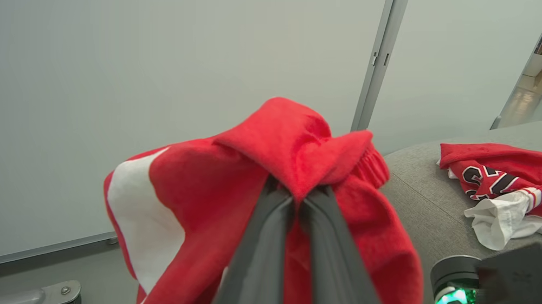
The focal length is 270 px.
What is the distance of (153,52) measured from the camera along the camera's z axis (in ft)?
1.53

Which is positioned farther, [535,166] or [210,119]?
[210,119]

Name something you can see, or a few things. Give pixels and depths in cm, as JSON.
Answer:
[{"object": "jersey", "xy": [537, 177], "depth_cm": 34.6}]

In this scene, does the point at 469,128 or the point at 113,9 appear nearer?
the point at 113,9

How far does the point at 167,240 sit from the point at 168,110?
0.45 m

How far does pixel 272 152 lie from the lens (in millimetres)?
87

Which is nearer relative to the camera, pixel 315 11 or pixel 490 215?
pixel 490 215

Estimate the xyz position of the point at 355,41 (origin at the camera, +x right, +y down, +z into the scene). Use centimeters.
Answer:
(21.6, -27.9, 64.5)

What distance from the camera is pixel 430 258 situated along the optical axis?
1.334ft

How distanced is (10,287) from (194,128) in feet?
1.66

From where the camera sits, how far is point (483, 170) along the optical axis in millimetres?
376

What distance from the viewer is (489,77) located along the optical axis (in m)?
1.02

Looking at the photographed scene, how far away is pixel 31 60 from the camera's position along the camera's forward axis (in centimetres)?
39.9

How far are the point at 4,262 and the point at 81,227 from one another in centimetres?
21.5

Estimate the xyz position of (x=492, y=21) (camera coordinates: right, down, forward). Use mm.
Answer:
(785, -463, 846)

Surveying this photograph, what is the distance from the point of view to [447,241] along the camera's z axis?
0.39 meters

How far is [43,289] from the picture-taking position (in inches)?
19.59

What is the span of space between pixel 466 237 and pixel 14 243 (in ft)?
2.66
